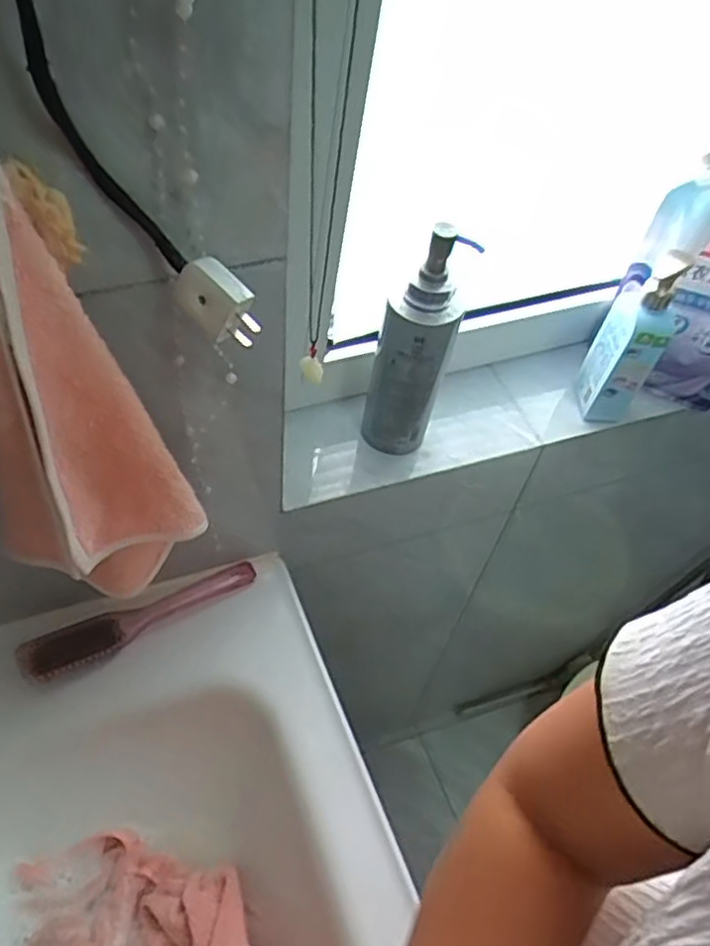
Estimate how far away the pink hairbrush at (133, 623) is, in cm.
64.9
